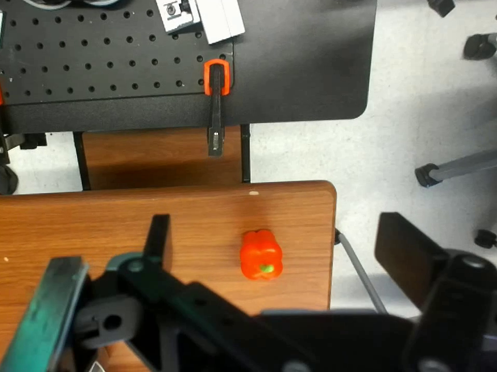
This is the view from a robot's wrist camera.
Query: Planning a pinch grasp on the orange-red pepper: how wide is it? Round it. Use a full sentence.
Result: The estimated width of the orange-red pepper is 2 inches.
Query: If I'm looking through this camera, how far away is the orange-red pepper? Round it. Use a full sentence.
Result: Along the camera's viewing axis, the orange-red pepper is 17 inches out.
